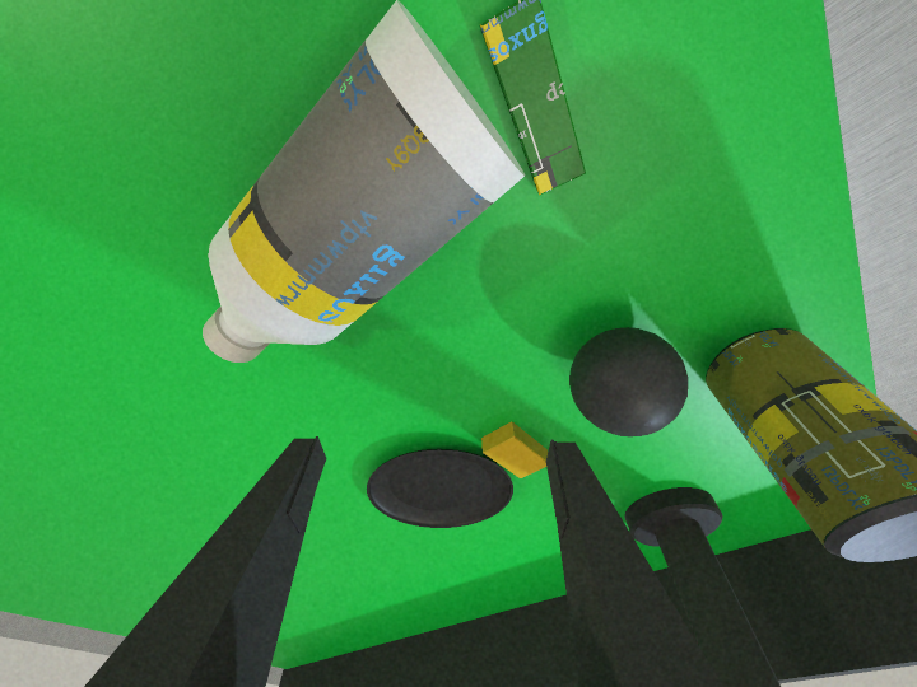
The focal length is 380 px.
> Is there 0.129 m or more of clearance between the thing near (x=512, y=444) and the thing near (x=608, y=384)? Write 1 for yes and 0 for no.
0
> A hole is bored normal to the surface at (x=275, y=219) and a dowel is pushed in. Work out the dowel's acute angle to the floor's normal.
36 degrees
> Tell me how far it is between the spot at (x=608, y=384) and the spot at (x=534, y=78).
0.151 m
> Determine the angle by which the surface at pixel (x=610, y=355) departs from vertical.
11 degrees
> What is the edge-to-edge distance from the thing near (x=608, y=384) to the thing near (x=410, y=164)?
0.110 m
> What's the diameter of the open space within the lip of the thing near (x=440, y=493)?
0.132 m
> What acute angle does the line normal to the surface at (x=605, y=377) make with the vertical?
62 degrees
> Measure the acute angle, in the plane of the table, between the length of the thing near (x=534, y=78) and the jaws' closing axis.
64 degrees
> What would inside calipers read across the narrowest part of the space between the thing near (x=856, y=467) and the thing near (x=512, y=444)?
0.133 m
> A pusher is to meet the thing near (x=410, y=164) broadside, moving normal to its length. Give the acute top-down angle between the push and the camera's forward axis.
41 degrees
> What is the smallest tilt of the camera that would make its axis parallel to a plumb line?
39 degrees
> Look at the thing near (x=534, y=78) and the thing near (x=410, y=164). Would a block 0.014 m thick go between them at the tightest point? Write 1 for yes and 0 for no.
0
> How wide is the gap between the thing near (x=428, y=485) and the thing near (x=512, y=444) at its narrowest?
0.006 m
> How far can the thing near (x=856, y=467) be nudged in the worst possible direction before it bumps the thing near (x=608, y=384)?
0.042 m
